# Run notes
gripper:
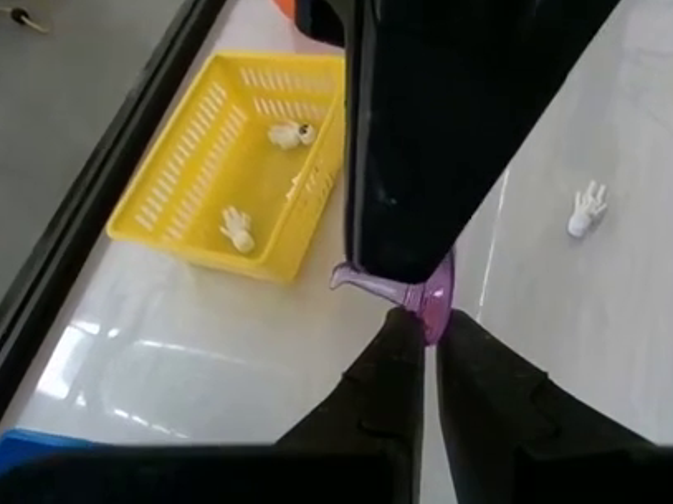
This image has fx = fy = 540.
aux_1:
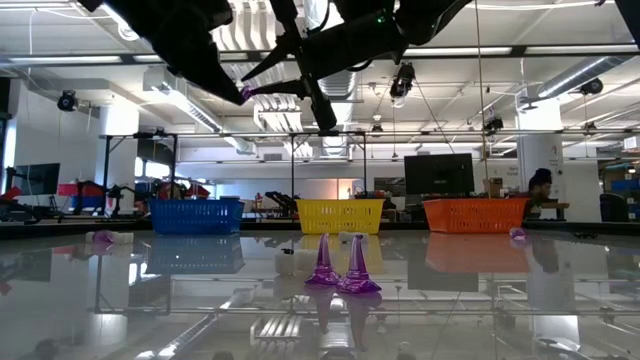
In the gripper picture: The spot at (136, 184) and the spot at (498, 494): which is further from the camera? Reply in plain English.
Given the spot at (136, 184) and the spot at (498, 494), the farther one from the lens is the spot at (136, 184).
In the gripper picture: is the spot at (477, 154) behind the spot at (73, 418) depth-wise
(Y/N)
N
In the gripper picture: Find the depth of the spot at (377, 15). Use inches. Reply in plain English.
The spot at (377, 15) lies at roughly 2.8 inches from the camera.
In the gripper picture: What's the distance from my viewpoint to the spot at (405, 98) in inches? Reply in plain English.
Measured from the camera, the spot at (405, 98) is 2.9 inches away.
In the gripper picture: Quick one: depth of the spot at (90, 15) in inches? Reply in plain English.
The distance between the lens and the spot at (90, 15) is 91.8 inches.
